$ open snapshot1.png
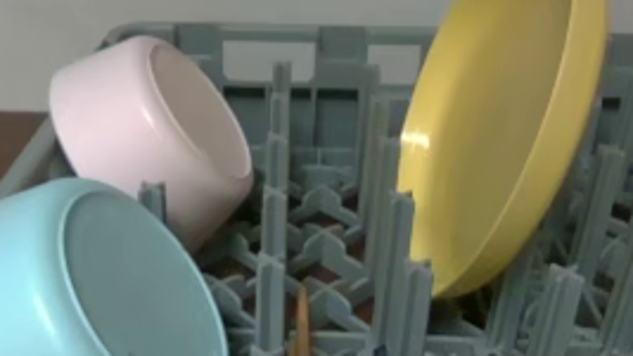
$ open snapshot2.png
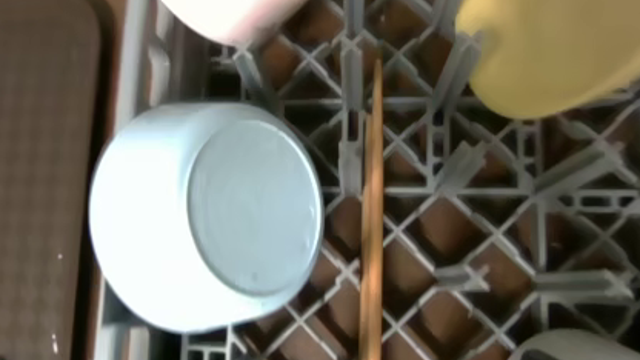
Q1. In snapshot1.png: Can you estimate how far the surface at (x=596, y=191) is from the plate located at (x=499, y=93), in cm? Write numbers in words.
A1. Eight centimetres

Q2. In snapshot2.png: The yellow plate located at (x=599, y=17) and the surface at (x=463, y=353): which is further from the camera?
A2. The surface at (x=463, y=353)

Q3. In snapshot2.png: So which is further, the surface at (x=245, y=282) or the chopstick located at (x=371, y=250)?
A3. The chopstick located at (x=371, y=250)

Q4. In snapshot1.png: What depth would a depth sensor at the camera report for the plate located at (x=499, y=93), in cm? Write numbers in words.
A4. Thirty-nine centimetres

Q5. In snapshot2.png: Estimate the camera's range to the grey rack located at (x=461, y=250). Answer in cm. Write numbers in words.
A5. Thirty centimetres

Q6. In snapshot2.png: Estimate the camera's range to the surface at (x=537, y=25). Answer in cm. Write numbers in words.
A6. Twenty-six centimetres

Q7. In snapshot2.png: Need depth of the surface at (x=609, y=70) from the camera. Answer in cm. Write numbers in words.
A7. Twenty centimetres

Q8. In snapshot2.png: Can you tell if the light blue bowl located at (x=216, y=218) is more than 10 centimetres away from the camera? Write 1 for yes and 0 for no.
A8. 1

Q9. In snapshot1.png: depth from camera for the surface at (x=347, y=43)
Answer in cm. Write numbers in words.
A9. Fifty-one centimetres

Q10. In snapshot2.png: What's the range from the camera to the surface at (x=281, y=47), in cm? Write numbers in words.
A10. Thirty-three centimetres

